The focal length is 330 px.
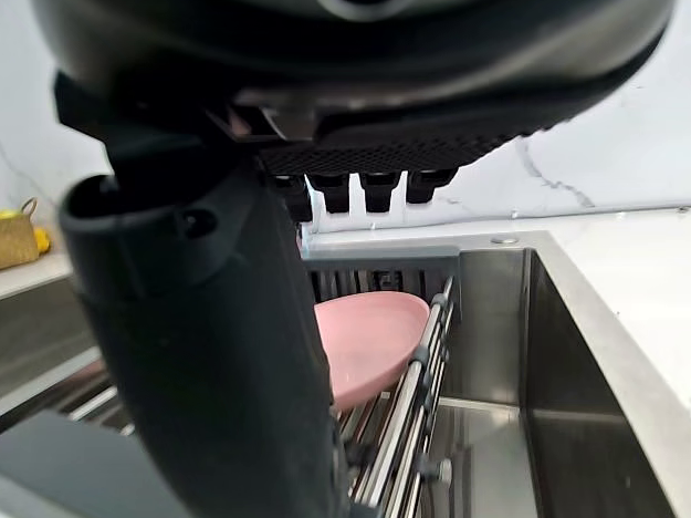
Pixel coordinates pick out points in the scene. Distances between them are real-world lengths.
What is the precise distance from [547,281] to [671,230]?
0.662 ft

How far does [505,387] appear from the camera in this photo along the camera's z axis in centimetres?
36.8

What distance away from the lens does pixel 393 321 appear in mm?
296

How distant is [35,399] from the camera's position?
21.8 cm

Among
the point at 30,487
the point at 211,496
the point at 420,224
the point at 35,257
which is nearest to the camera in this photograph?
the point at 211,496

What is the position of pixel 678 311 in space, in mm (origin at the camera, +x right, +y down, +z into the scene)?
(219, 35, 211)

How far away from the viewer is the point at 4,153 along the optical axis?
860 mm

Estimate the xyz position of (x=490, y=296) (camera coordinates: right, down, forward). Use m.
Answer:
(0.155, 0.040, 0.350)

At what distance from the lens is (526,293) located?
0.335 meters

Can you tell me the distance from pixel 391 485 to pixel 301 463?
0.374 feet

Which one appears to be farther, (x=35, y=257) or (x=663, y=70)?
(x=35, y=257)

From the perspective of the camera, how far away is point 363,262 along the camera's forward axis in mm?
386

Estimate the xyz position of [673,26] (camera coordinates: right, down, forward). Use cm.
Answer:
(36.4, -25.8, 34.7)

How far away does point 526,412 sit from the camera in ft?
1.159

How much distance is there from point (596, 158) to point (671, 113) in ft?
0.283

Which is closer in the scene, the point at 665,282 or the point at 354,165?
the point at 354,165

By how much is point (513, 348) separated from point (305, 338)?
0.350 m

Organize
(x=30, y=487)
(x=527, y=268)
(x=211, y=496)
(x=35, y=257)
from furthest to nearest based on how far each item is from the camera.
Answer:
(x=35, y=257) > (x=527, y=268) > (x=30, y=487) > (x=211, y=496)

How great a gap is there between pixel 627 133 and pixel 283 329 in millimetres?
509

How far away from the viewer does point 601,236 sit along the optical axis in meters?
0.361

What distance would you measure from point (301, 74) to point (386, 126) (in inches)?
0.70

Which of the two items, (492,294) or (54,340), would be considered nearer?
(492,294)

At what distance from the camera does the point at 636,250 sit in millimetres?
312
